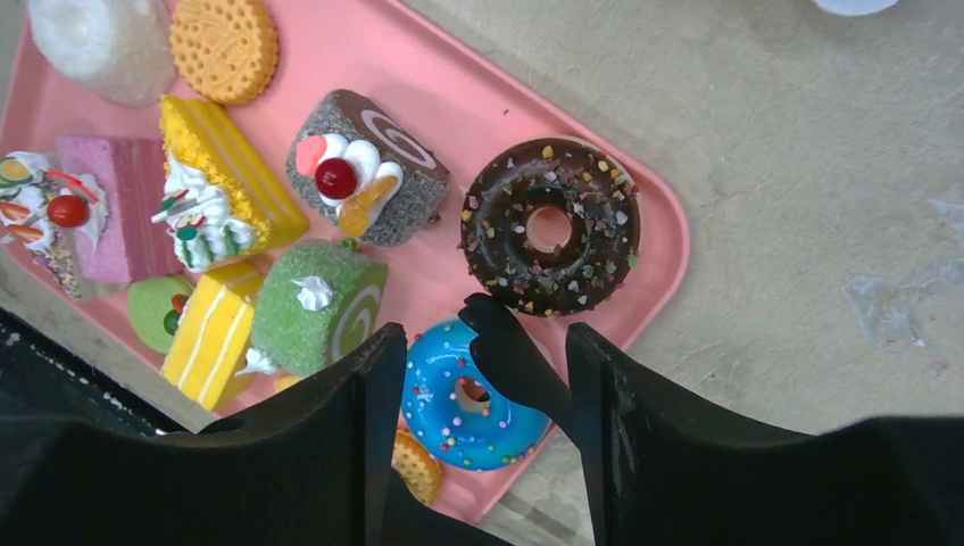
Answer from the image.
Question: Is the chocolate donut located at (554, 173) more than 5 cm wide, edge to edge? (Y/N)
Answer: Y

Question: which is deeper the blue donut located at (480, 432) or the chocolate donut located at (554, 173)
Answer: The blue donut

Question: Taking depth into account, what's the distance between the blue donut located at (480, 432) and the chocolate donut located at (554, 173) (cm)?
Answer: About 10.8 cm

